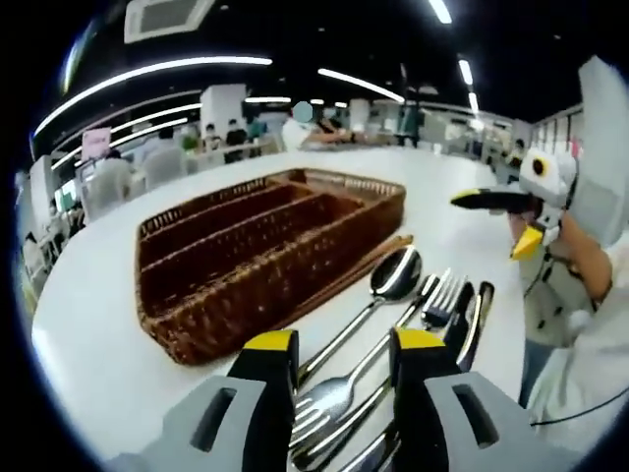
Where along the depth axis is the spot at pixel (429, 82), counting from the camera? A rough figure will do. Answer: It's roughly 3.06 m from the lens.
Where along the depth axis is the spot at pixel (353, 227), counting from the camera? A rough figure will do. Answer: It's roughly 0.21 m from the lens.
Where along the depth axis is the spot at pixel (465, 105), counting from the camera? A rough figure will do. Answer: It's roughly 3.04 m from the lens.
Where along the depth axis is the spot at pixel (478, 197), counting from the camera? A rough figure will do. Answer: It's roughly 0.23 m from the lens.
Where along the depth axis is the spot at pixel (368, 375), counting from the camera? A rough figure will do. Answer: It's roughly 0.11 m from the lens.
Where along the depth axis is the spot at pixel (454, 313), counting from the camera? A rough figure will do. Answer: It's roughly 0.15 m from the lens.
